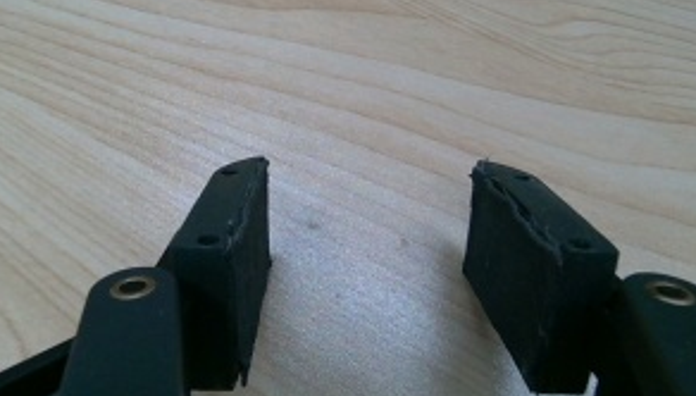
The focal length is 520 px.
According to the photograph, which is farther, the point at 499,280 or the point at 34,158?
the point at 34,158

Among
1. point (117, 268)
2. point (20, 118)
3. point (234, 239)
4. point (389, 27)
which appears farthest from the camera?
point (389, 27)

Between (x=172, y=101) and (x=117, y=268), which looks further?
(x=172, y=101)

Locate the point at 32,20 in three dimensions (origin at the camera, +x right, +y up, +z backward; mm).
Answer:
(-93, 52, -147)

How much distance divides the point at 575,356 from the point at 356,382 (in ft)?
0.129

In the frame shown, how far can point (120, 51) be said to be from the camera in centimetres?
14.1

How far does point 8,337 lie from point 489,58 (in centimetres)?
13.4

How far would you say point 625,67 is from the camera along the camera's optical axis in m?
0.147

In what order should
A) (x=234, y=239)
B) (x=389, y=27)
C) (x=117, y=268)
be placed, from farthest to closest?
(x=389, y=27) → (x=117, y=268) → (x=234, y=239)

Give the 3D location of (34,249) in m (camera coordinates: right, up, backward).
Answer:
(-0.067, -0.011, -0.107)

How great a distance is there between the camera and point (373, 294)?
106 millimetres

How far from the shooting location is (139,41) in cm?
14.4

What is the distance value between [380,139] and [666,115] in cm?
7.6

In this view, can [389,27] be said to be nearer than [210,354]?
No

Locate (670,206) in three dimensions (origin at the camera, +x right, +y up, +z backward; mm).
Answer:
(74, -2, -121)

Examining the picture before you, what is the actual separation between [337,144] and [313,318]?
0.145 ft

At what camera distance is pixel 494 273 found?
0.087 metres

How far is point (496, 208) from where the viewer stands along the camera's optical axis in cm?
8.5

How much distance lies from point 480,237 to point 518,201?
0.012 metres

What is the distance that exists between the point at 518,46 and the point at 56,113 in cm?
12.7

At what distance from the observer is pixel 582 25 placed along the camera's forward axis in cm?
15.6

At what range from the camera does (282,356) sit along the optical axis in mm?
98

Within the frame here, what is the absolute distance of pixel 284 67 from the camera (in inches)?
5.52
